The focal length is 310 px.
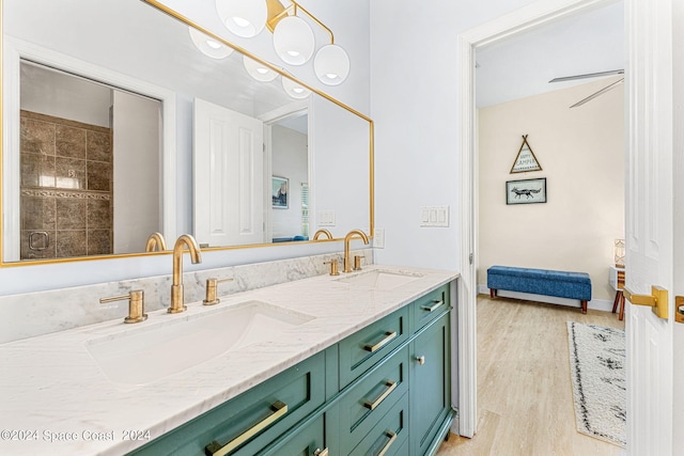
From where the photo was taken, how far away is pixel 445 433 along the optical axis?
150cm

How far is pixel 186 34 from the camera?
1.11 meters

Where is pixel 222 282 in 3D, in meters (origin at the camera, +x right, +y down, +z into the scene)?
(-0.44, 0.20, 1.12)

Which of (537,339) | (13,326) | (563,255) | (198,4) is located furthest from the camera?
(563,255)

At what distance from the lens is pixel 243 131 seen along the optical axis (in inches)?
51.3

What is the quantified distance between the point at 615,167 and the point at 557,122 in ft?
2.86

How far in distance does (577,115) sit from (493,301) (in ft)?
8.55

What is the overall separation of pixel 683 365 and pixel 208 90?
1.62m

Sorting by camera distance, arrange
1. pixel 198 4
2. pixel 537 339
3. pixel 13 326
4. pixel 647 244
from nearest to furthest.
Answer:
pixel 13 326 < pixel 647 244 < pixel 198 4 < pixel 537 339

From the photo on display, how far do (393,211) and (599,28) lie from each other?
2598 millimetres

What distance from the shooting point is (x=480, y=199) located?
4.67m

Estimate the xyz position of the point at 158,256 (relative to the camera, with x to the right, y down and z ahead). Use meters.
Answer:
(-0.60, 0.09, 1.00)

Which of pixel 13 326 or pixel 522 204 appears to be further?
pixel 522 204

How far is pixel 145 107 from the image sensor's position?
3.29 ft

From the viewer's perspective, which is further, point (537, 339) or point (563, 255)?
point (563, 255)

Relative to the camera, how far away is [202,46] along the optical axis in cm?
115

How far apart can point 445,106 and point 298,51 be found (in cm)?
83

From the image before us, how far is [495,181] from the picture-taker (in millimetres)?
4539

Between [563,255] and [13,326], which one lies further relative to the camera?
[563,255]

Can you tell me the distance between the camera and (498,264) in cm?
454

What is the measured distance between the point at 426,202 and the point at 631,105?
0.91m

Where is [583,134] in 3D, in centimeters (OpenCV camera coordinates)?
(303, -118, 386)

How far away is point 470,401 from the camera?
63.7 inches
